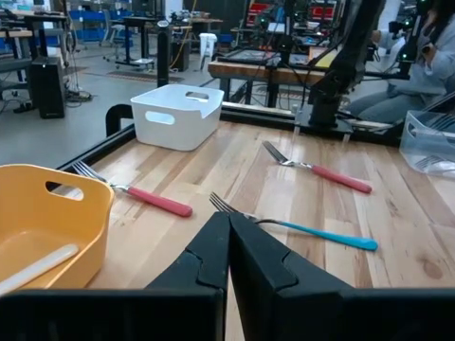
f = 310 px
Question: Operator check: the white-handled fork @ (20,278) left or right of TCP? Tell me briefly.
Answer: Left, that's it.

Question: Do I correct left or right to get aligned with the teal fork @ (295,225)? Tell me briefly.
Answer: Looks like right.

Question: Looking at this frame, should the TCP go left to align with the red fork @ (137,193)?
Answer: yes

Question: In the gripper frame, what's the up/down move from the current aim to the white-handled fork @ (20,278)? Tell me briefly.
Answer: Move 12.6 centimeters down.

Question: how far ahead of the gripper tips is the white-handled fork @ (20,278) along its axis
Tell me briefly.
Answer: 12.8 centimeters or so.

